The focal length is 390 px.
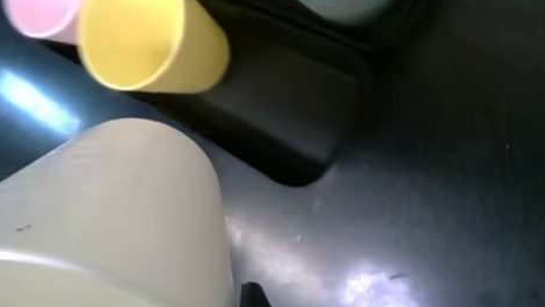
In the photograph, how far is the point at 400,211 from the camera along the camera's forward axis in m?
0.25

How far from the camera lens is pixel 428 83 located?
9.60 inches

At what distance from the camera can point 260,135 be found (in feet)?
0.91

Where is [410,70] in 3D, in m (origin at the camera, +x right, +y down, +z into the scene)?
(0.084, -0.050, 0.247)

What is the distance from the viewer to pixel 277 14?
0.876 feet

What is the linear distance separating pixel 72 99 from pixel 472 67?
316mm

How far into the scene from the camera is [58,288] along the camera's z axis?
0.319 feet

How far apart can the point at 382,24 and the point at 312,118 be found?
7.3cm

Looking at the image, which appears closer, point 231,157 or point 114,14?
point 114,14

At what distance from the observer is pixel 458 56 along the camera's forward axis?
0.24m

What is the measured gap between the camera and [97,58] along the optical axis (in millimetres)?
217

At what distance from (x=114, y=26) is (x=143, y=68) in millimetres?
30

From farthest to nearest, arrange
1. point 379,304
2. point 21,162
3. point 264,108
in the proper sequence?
1. point 21,162
2. point 264,108
3. point 379,304

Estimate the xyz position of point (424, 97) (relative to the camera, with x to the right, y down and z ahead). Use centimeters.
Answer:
(9.1, -3.3, 24.4)

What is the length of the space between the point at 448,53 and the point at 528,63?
4.0 cm

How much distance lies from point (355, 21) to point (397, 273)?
0.513 feet

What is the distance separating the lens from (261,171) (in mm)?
278

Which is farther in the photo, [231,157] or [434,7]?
[231,157]

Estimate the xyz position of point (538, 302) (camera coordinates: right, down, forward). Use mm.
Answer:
(148, 84, 228)

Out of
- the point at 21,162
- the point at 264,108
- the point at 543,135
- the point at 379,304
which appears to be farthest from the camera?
the point at 21,162

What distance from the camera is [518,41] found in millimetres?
229

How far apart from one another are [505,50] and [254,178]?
0.17m

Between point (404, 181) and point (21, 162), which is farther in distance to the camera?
point (21, 162)
